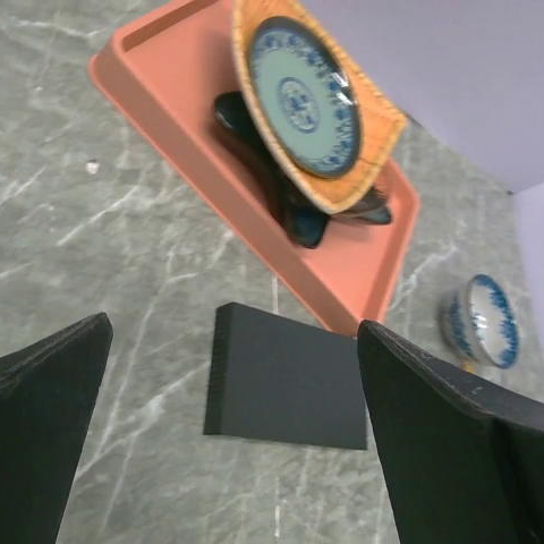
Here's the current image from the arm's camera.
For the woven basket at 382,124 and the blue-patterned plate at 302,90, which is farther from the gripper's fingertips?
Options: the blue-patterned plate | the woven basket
the woven basket

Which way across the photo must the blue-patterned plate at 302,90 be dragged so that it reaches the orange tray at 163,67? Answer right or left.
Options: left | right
left

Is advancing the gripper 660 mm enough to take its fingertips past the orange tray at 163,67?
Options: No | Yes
Yes

